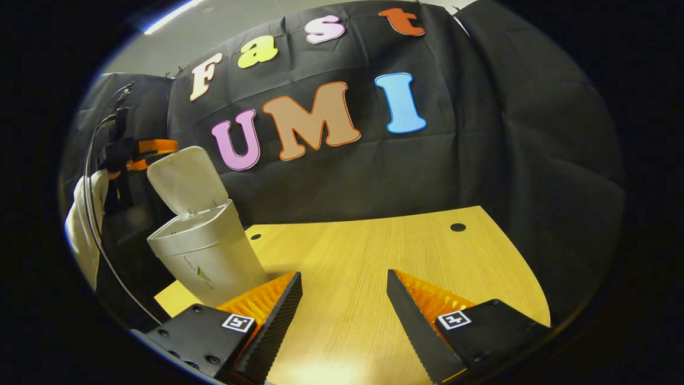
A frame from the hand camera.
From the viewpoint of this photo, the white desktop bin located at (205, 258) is 265 mm away.
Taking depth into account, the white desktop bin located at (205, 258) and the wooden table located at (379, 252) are 435 mm apart.
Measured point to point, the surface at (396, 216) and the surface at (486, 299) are 490 mm apart.
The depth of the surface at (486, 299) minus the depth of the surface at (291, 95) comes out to -458 mm.
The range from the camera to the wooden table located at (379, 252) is 513 mm.
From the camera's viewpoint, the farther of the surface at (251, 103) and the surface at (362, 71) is the surface at (251, 103).
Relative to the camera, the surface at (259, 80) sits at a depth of 700 mm.
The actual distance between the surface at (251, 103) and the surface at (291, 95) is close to 205 mm.
